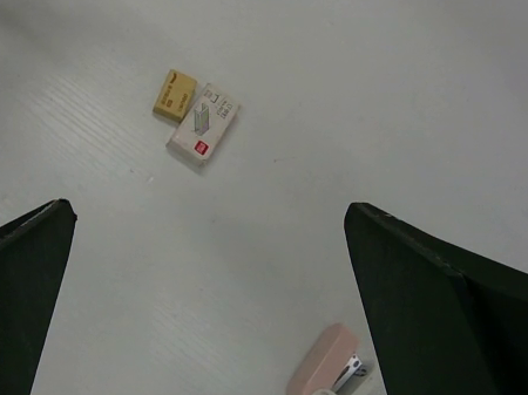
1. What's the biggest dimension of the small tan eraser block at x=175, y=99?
0.035 meters.
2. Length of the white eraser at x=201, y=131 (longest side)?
0.056 meters.
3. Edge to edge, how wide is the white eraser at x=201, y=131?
0.029 meters.
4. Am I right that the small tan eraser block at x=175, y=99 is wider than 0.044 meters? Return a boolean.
False
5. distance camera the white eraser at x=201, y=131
0.324 meters.
